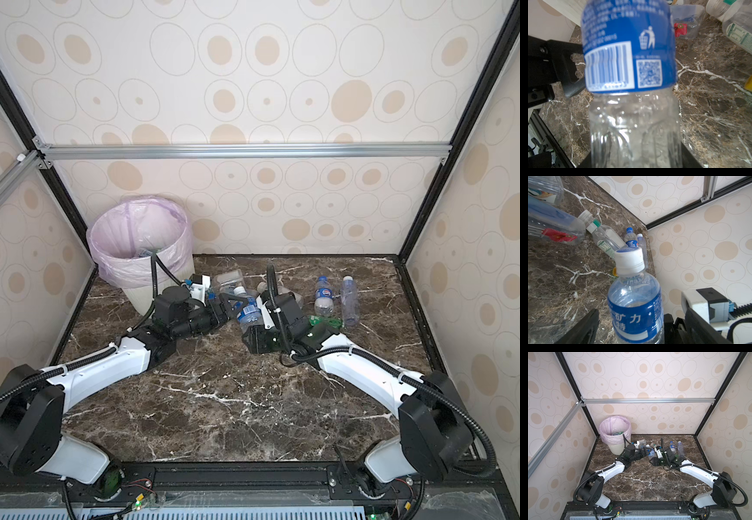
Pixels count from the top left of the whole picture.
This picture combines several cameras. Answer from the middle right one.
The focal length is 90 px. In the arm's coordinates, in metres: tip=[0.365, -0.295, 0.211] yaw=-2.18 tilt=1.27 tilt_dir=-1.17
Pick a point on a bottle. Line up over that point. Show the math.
Bottle: pixel (634, 307)
Where the gripper would land: (553, 314)
Error right in the image ~ -0.013 m (measured parallel to the ground, though from here the point appears right of the landing spot)
Error up in the image ~ 0.006 m
Image right, in the arm's axes = (cos(yaw), sin(yaw)) = (cos(-2.18), sin(-2.18)) = (-0.572, -0.820)
Image up, in the arm's axes = (-sin(yaw), cos(yaw)) = (0.820, -0.572)
Move = error right * image right + error up * image up = -0.013 * (-0.572, -0.820) + 0.006 * (0.820, -0.572) = (0.012, 0.007) m
New position = tip + move = (0.365, -0.295) + (0.012, 0.007) = (0.377, -0.288) m
Length of the move = sqrt(0.012**2 + 0.007**2) = 0.014 m
Lined up before the move (within 0.02 m)? 0.014 < 0.02, so yes
